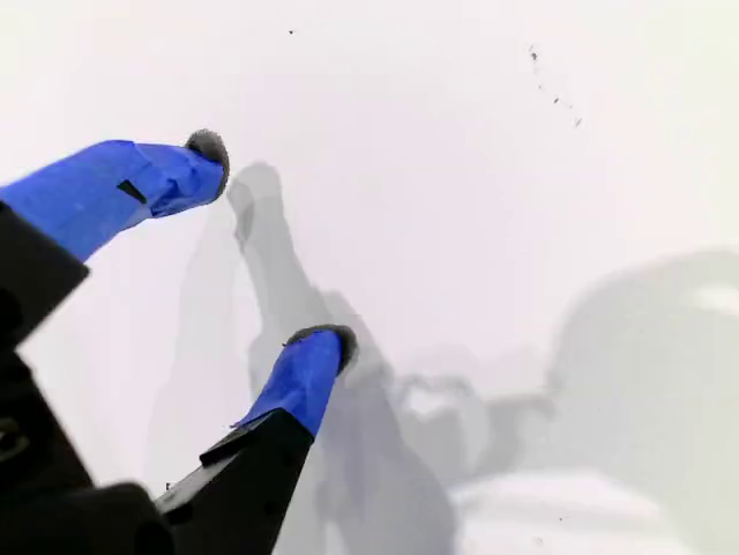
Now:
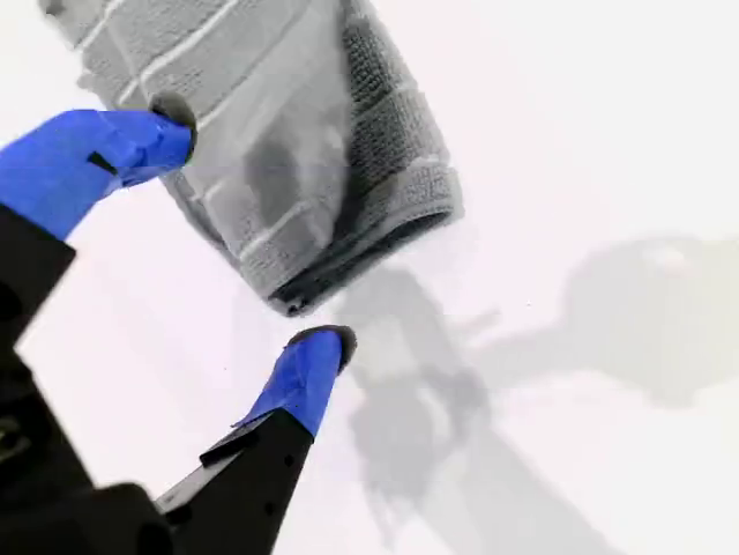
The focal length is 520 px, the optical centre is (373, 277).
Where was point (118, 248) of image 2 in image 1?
out of view
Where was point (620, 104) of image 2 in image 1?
out of view
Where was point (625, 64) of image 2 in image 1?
out of view
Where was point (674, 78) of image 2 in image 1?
out of view
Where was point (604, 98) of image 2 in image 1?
out of view
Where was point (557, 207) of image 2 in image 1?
out of view
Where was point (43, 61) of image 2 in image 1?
out of view
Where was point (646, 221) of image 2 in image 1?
out of view
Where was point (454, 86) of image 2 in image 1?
out of view
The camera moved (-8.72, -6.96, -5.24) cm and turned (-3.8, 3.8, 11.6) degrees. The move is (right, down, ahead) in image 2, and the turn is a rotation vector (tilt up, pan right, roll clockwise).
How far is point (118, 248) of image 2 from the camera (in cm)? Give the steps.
In image 1: out of view, so can't triangulate
Estimated depth ≈ 25.5 cm
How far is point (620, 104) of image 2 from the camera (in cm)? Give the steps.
In image 1: out of view, so can't triangulate
Estimated depth ≈ 15.2 cm
